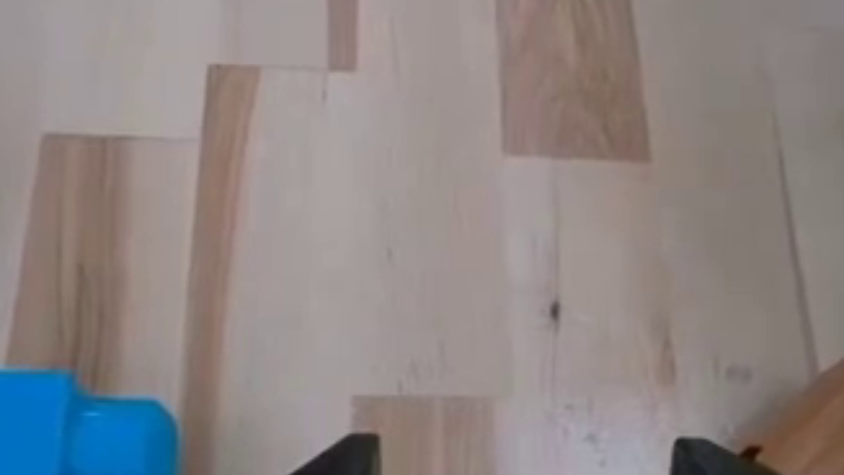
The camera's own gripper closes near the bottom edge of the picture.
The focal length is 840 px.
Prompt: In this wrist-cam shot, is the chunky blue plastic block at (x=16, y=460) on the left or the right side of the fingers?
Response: Left

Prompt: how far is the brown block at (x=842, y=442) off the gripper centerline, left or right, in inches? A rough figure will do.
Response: Right 3 in

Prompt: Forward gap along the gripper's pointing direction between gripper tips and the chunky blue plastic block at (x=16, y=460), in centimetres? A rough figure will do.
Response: 6 cm

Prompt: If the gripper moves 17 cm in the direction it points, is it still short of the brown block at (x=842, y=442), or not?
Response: No

